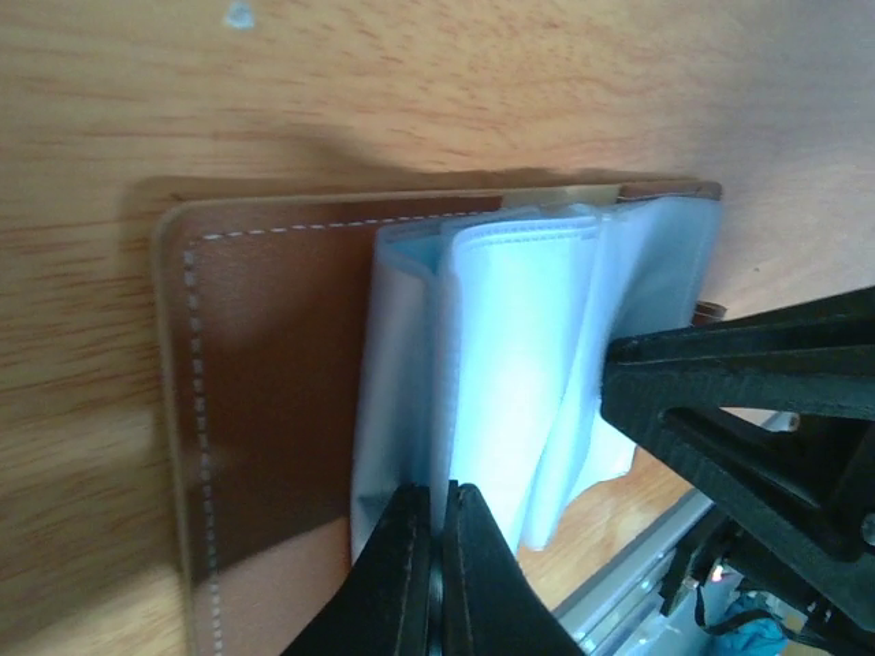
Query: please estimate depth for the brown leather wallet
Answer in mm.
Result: Roughly 76 mm from the viewpoint.
